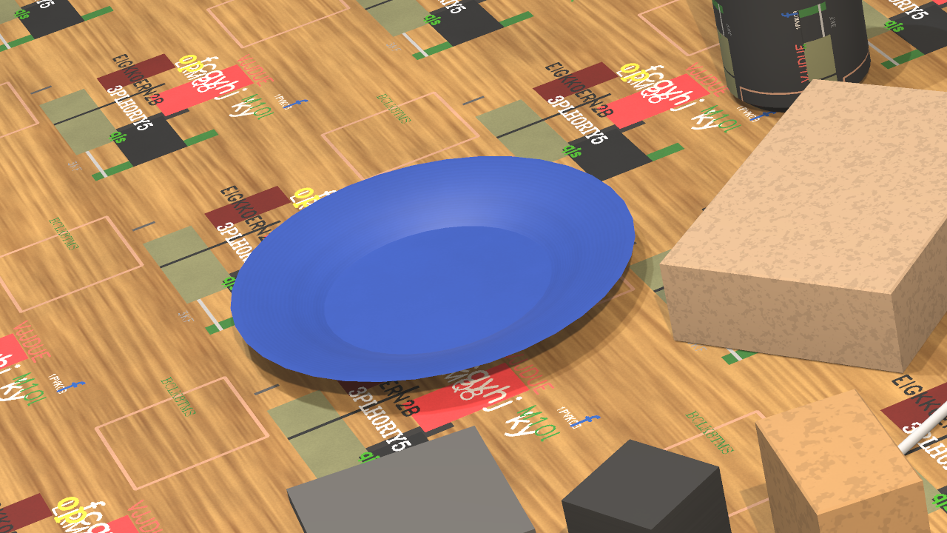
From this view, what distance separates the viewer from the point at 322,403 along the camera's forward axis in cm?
135.6

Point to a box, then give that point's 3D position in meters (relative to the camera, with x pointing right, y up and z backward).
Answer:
(825,235), at (0.139, 0.012, -1.318)

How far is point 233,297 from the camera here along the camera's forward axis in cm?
140.8

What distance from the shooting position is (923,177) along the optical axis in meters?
1.340

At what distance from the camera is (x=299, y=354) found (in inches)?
53.74

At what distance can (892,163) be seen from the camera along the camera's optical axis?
53.32 inches

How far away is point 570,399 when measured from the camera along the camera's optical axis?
132.3 centimetres

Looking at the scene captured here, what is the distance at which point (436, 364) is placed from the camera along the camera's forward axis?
1.338m

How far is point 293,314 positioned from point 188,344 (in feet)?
0.163

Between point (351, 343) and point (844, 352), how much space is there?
0.695 feet

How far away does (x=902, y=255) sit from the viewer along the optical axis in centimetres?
129.4

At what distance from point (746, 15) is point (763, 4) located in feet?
0.036

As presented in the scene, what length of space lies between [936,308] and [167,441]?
0.315 metres

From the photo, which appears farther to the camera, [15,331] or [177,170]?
[177,170]

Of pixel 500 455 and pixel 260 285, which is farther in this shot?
pixel 260 285

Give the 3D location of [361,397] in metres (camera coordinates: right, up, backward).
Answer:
(-0.046, -0.053, -1.354)

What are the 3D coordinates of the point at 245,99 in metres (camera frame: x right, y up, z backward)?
(-0.109, 0.080, -1.595)

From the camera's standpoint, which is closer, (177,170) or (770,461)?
(770,461)
